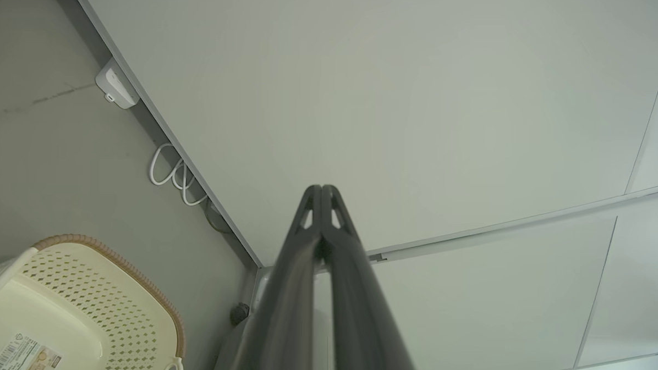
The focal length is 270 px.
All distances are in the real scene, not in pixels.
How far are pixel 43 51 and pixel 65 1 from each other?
156 millimetres

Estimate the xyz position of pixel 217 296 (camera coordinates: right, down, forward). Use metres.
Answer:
(-0.335, 0.332, 0.810)

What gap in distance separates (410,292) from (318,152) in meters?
0.69

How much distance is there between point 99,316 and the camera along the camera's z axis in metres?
0.45

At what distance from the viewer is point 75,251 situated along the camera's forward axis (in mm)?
355

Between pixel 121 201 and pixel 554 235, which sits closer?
pixel 121 201

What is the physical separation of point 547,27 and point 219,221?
1.01m

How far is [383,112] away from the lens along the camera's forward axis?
2.094ft

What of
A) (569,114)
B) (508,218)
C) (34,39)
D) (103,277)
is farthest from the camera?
(508,218)

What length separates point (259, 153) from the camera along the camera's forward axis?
2.308 ft

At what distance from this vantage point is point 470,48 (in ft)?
1.82

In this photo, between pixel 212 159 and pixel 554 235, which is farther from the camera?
pixel 554 235

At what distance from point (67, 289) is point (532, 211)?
1106mm

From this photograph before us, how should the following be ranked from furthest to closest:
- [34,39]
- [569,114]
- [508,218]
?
[508,218]
[569,114]
[34,39]

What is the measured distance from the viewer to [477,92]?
60.8cm

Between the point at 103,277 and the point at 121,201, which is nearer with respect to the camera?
the point at 103,277

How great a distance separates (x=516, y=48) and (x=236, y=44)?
1.957 ft

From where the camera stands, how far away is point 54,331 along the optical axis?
1.302 feet

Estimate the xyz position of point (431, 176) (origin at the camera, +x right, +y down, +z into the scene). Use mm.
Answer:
(279, -25, 741)

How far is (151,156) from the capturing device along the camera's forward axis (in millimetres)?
688

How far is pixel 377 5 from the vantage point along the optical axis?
0.51 metres

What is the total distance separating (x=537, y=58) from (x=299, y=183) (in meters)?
0.63

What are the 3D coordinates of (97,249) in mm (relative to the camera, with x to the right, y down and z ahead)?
(-321, 90, 365)
